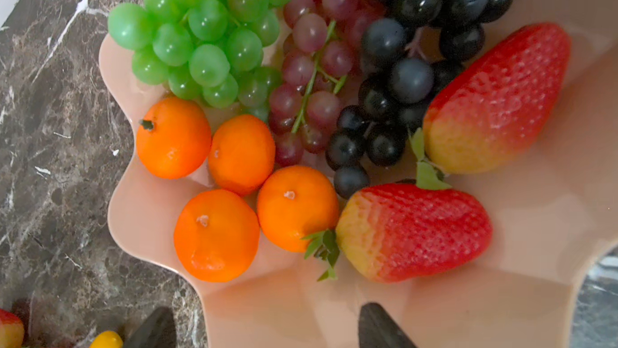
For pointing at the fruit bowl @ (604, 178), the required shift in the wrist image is up.
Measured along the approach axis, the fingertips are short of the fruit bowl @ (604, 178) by 21 millimeters.
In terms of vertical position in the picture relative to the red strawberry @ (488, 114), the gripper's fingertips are further down.
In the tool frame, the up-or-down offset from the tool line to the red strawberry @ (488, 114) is 49 millimeters up.
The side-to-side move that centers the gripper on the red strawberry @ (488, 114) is 80 millimeters right.
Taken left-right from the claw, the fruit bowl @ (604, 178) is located 112 millimeters right.
